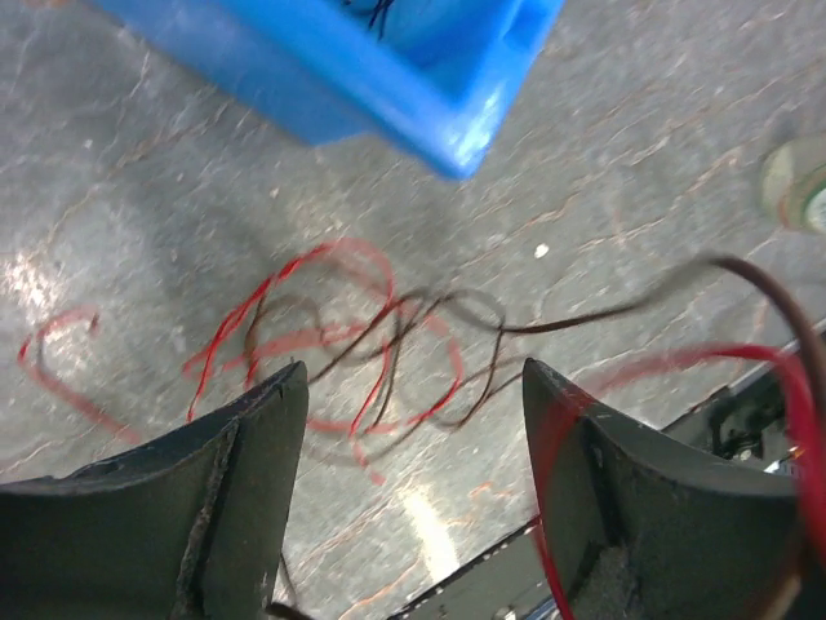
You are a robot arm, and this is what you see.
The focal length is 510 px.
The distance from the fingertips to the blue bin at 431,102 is 0.078 m.
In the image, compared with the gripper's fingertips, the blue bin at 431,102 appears higher.
